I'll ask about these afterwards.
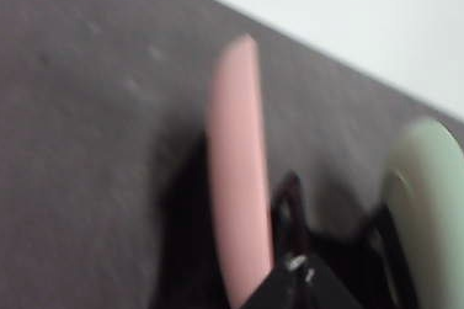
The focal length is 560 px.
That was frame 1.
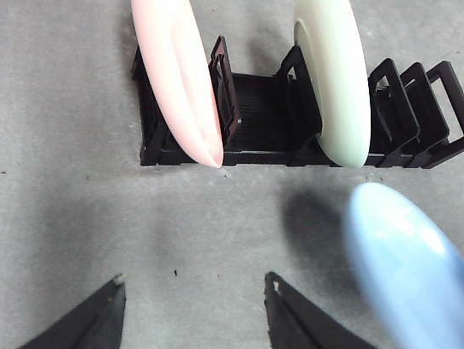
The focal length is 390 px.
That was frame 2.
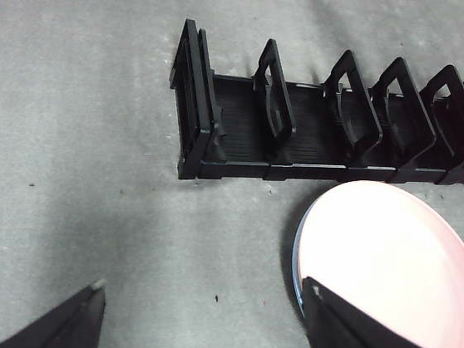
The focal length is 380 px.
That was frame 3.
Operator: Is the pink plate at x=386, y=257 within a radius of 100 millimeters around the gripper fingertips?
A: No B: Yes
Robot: A
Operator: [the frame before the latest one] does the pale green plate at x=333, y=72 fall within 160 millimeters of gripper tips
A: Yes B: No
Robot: B
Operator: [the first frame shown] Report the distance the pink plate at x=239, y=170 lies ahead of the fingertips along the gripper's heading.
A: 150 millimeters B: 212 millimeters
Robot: A
